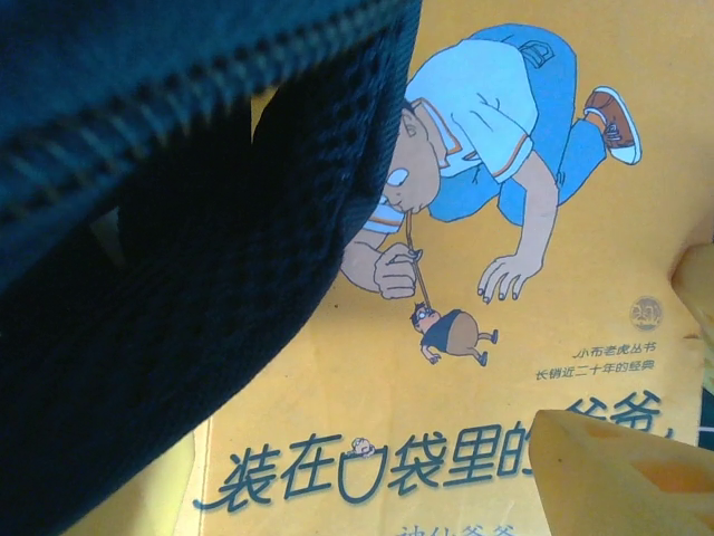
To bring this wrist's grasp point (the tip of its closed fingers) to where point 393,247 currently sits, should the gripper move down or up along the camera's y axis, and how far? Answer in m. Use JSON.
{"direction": "up", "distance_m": 0.040}

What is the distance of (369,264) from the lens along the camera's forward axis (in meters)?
0.11

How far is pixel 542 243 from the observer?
0.12m

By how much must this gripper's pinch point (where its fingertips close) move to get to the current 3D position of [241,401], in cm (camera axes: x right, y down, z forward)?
(-3.0, -0.2, 1.6)

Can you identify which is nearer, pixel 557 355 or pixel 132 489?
pixel 132 489

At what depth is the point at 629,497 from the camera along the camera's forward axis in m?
0.06

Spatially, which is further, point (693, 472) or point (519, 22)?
point (519, 22)

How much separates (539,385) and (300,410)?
0.07 m

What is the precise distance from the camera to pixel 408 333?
0.12 m

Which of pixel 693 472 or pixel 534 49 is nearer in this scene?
pixel 693 472

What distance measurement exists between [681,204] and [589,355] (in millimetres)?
62

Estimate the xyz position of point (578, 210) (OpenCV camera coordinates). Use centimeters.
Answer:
(7.1, -1.9, 13.9)

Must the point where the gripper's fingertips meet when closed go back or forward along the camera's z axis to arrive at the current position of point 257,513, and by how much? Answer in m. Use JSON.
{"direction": "forward", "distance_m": 0.023}

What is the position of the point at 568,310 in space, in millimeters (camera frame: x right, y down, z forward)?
(62, 12, 128)

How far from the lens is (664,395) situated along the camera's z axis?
5.65 inches

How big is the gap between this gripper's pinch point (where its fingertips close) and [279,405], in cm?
2.8

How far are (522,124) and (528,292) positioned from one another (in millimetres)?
50

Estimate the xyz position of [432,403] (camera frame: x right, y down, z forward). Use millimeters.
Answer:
(22, 37, 124)

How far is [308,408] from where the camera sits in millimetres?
115

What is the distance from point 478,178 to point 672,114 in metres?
0.07

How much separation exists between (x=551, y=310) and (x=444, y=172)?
50mm

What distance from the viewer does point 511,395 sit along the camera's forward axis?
0.13 m

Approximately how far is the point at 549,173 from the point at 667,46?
51 mm

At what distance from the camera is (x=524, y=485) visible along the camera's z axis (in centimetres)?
13.7

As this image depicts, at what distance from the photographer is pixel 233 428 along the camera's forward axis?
11.0 cm
